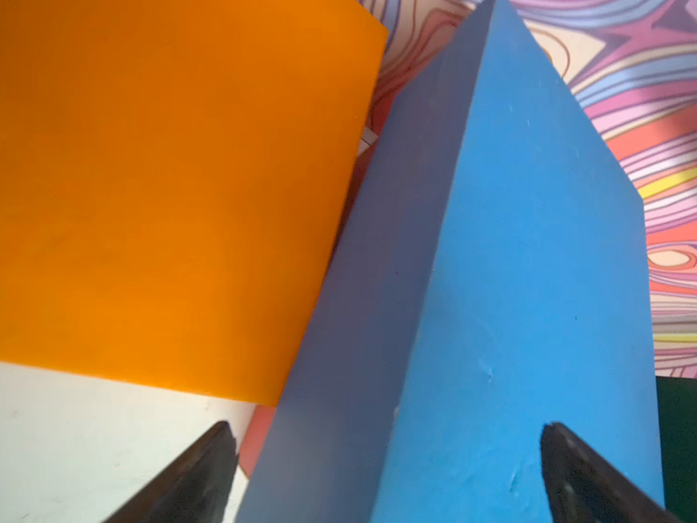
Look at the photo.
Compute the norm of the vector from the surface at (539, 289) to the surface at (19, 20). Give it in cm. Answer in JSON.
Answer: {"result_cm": 30.2}
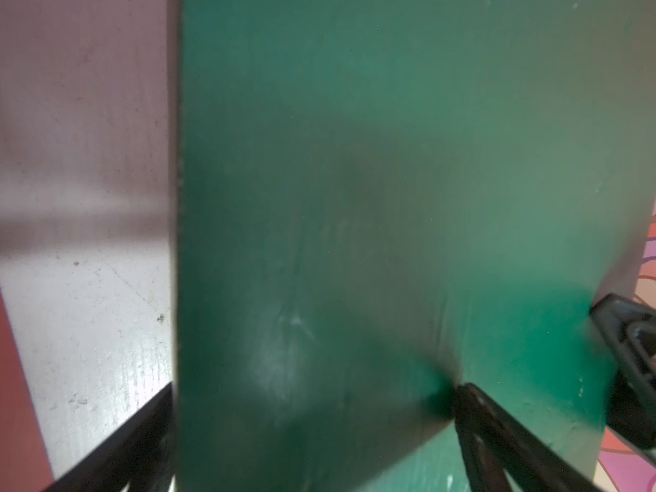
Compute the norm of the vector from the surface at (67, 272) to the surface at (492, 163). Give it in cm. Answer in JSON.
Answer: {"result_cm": 18.0}
